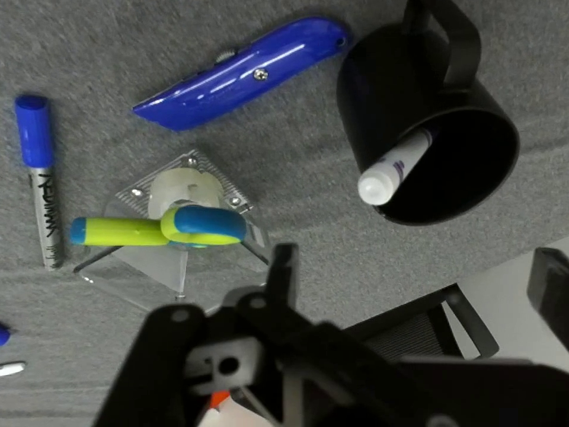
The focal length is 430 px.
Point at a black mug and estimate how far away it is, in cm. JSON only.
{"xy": [410, 88], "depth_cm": 22.7}
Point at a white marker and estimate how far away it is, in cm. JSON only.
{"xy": [381, 179], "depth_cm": 18.5}
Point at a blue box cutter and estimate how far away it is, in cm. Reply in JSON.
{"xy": [310, 39], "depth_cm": 26.5}
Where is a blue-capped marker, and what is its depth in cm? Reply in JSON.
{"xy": [31, 105], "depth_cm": 26.1}
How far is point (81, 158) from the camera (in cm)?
30.8
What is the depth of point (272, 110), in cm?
31.1
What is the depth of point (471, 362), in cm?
9.7
